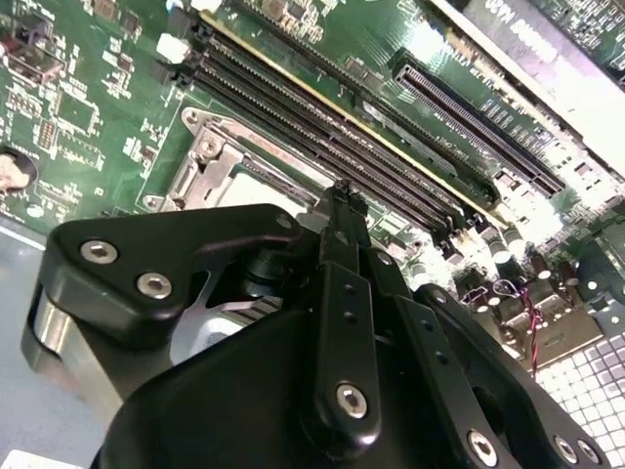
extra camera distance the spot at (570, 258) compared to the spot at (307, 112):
40 mm
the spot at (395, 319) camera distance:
95 mm
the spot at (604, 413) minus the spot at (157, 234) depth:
86 mm
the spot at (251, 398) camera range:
64 mm
